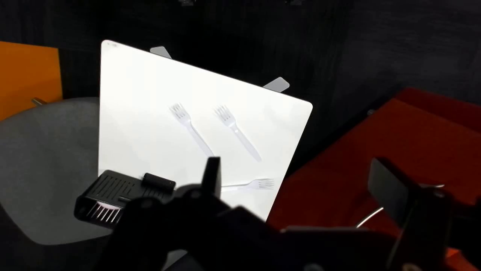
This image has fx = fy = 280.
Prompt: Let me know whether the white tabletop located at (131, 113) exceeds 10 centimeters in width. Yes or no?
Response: yes

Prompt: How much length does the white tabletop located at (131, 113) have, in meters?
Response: 0.433 meters

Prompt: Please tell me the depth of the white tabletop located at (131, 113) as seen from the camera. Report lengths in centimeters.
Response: 58.9 centimeters

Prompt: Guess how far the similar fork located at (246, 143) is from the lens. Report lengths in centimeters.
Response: 62.7 centimeters

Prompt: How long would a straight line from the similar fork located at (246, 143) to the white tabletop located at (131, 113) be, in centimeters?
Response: 25.7 centimeters

